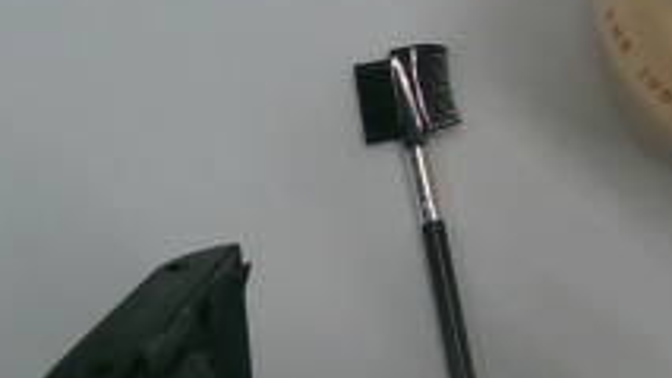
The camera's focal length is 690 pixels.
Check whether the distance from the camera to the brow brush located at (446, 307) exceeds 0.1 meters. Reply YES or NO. YES
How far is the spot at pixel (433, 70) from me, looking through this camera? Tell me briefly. I'd say 0.182 meters.
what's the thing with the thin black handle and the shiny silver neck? it's a small grooming brush, the kind used for brows and lashes.
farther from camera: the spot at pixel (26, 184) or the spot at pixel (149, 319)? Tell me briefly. The spot at pixel (26, 184) is deeper.
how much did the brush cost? i can't tell what it cost from a photo.
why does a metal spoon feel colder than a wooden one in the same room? metal conducts heat away from your hand faster than wood does.
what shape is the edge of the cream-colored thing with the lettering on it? its edge is curved, like part of a circle.
